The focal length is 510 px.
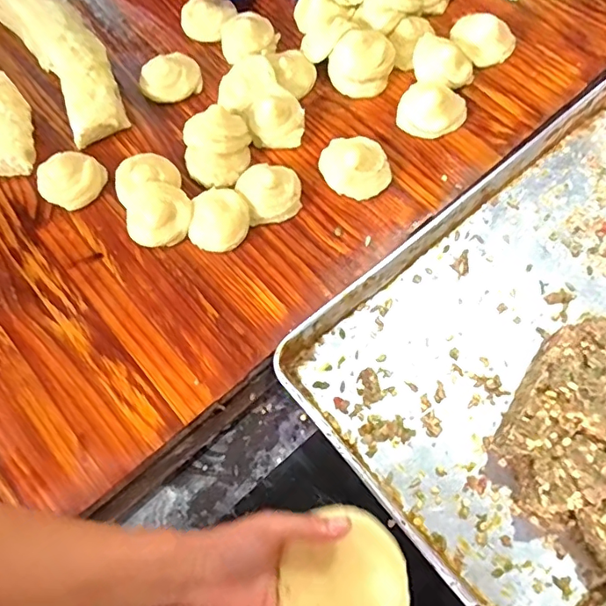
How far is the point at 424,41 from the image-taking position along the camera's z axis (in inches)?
27.40

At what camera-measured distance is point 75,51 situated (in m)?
0.709

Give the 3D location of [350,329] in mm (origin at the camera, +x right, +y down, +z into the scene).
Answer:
(57, 32, 616)

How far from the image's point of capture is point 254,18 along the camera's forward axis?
749mm

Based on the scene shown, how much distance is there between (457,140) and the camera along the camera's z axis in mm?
672

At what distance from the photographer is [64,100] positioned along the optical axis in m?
0.695

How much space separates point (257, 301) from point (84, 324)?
207 millimetres

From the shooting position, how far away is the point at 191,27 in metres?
0.764

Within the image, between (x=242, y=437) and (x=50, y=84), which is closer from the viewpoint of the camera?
(x=242, y=437)

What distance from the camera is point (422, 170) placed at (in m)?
0.658

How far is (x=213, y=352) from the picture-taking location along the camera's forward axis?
23.03 inches

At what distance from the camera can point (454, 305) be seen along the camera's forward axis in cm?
62.3

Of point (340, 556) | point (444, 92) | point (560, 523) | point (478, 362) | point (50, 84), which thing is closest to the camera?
point (340, 556)

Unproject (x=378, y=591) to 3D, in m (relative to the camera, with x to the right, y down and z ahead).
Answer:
(0.058, 0.219, 0.392)

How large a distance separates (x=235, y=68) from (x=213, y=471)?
20.89 inches

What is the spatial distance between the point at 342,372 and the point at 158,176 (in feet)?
1.105

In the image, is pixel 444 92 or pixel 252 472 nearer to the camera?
pixel 252 472

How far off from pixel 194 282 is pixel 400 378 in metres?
0.268

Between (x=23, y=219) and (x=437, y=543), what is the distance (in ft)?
2.060

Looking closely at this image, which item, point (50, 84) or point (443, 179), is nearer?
point (443, 179)

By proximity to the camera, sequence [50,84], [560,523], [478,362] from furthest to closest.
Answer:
1. [50,84]
2. [478,362]
3. [560,523]

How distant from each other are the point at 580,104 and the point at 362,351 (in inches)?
16.94

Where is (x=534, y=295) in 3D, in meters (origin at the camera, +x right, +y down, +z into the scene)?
(0.281, -0.009, 0.625)
